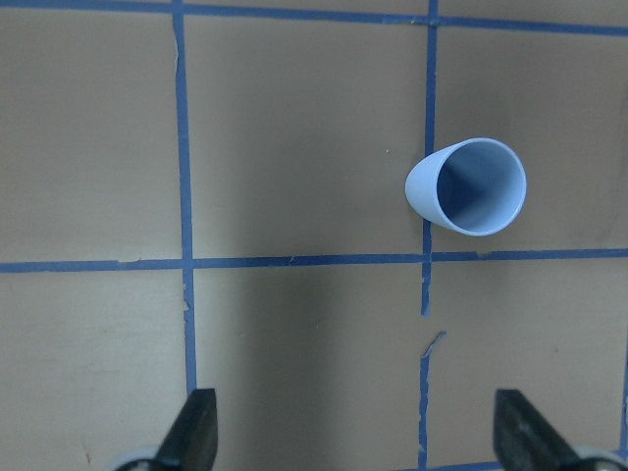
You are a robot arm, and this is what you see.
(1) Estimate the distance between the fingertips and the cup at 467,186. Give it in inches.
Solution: 13.1
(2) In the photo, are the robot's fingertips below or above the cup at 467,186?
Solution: below
